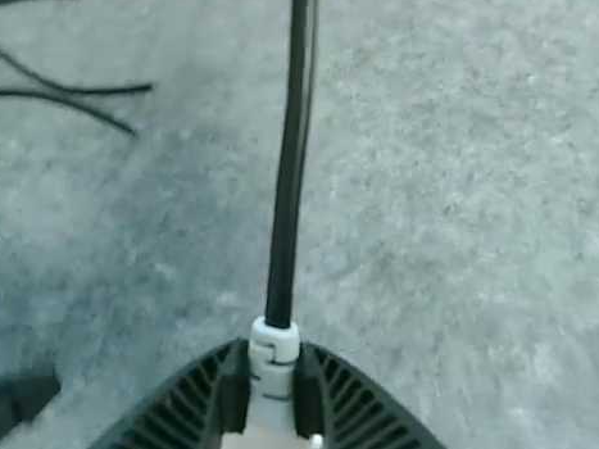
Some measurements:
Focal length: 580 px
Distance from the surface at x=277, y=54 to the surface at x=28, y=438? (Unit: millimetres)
210 mm
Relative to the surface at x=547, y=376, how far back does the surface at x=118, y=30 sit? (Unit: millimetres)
92 mm
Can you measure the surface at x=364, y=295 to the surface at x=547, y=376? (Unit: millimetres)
77 mm
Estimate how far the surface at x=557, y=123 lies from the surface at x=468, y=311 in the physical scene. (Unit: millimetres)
93 mm
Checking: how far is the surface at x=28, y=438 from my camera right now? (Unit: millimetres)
253 mm
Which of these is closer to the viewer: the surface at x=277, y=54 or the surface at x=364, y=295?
the surface at x=364, y=295
